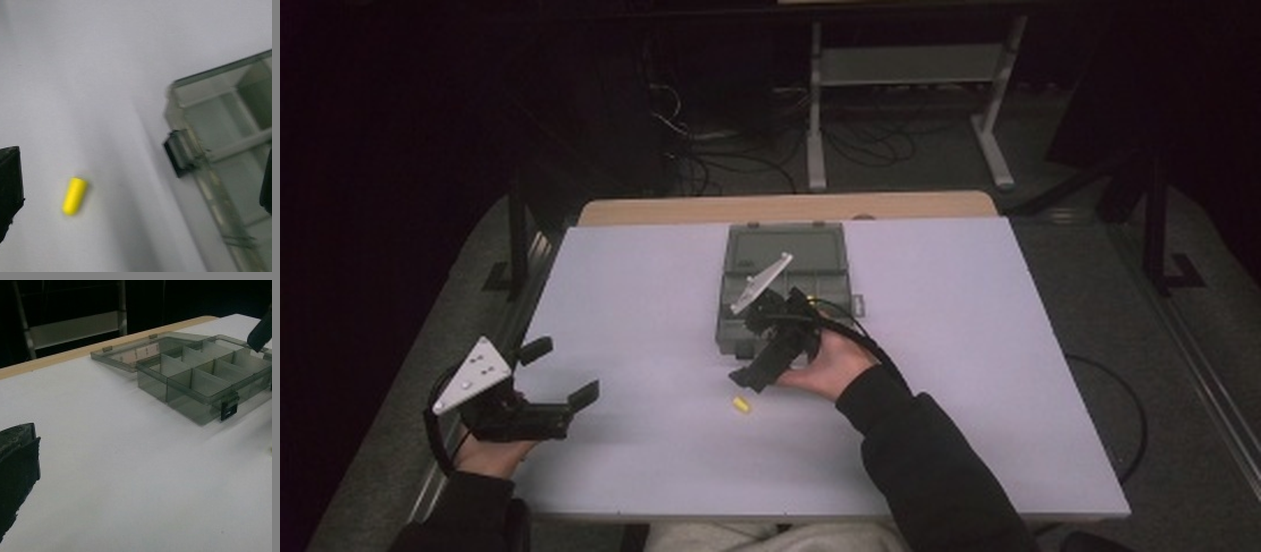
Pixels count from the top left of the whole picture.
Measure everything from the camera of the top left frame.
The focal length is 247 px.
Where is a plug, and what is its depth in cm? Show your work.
Pixel: (75, 196)
Opposite edges: (68, 215), (80, 178)
Size in pixels = √((80 − 68)² + (215 − 178)²) = 39 px
Actual size ≈ 2.5 cm
Distance = focal length × actual size / size in pixels = 247 × 2.5 / 39 = 15.8 cm
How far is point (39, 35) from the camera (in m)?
0.224
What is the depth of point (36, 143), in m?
0.187
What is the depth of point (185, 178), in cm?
17.4
